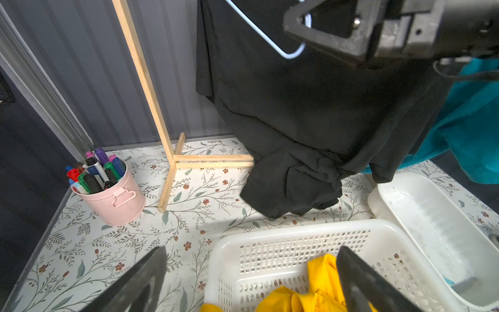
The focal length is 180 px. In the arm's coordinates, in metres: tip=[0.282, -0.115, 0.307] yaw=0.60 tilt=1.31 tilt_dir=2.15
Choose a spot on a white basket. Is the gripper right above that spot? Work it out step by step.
White basket: at (257, 261)
Going straight down, the gripper lands: below the image
Offset right in the image ≈ 0.033 m
Offset up in the image ≈ 0.077 m
Image right, in the arm's axes = (cos(yaw), sin(yaw)) = (cos(0.60), sin(0.60)) = (0.825, 0.565)
Image up, in the arm's axes = (-sin(yaw), cos(yaw)) = (-0.565, 0.825)
Move = offset right · image right + offset up · image up = 0.033 · (0.825, 0.565) + 0.077 · (-0.565, 0.825) = (-0.016, 0.082) m
New position = tip + move = (0.282, -0.115) + (-0.016, 0.082) = (0.266, -0.033) m
Distance to move = √((-0.016)² + 0.082²) = 0.084 m
Lined up (within 0.02 m)? 0.084 ≥ 0.02, so no
